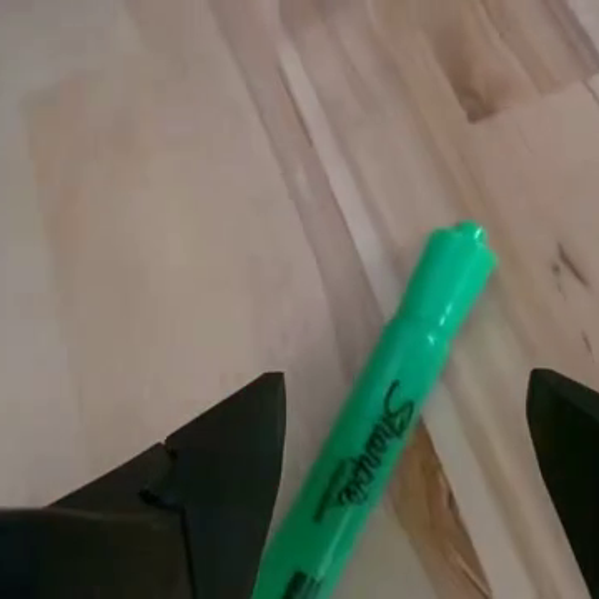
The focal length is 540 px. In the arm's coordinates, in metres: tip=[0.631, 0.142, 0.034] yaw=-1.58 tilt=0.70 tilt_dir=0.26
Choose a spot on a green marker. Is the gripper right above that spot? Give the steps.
Green marker: pixel (396, 391)
Going straight down, the gripper lands at: (412, 401)
Offset right in the image ≈ -0.003 m
Offset up in the image ≈ 0.002 m
Image right, in the arm's axes = (cos(yaw), sin(yaw)) = (cos(-1.58), sin(-1.58)) = (-0.009, -1.000)
Image up, in the arm's axes = (-sin(yaw), cos(yaw)) = (1.000, -0.009)
Move = offset right * image right + offset up * image up = -0.003 * (-0.009, -1.000) + 0.002 * (1.000, -0.009) = (0.002, 0.003) m
New position = tip + move = (0.631, 0.142) + (0.002, 0.003) = (0.633, 0.145) m
Distance to move = sqrt(0.002^2 + 0.003^2) = 0.004 m
Lined up (within 0.02 m)? 0.004 < 0.02, so yes
